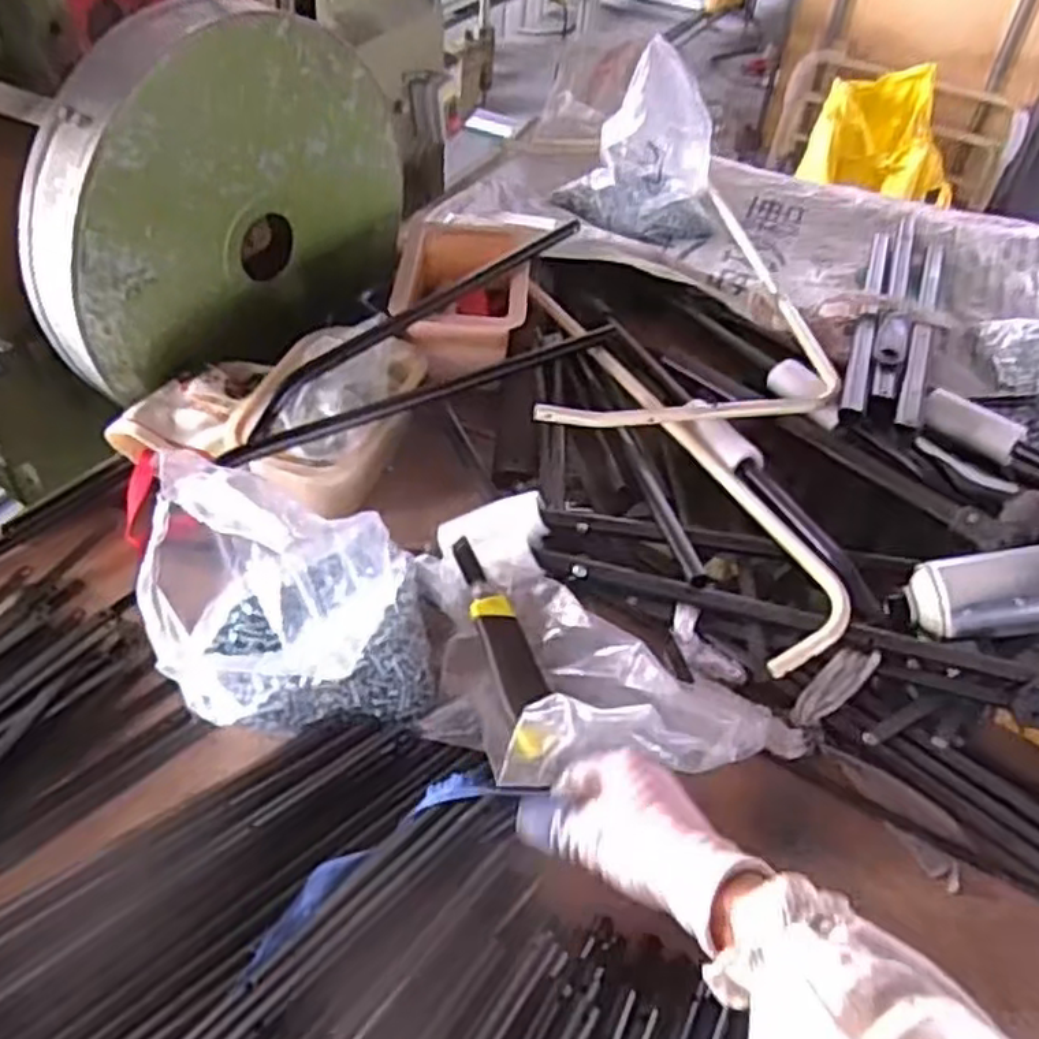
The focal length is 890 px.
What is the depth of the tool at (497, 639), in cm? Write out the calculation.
Opposite edges: (457, 540), (530, 704)
Real size across the line of sight ≈ 13.5 cm
Size in the image = √((530 − 457)² + (704 − 540)²) = 180 px
Distance from the camera = focal length × real size / size in the image = 890 × 13.5 / 180 = 66.8 cm
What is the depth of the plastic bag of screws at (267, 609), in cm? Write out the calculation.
Opposite edges: (136, 591), (420, 591)
Real size across the line of sight ≈ 20.1 cm
Size in the image = 420 − 136 = 284 px
Distance from the camera = focal length × real size / size in the image = 890 × 20.1 / 284 = 63.0 cm
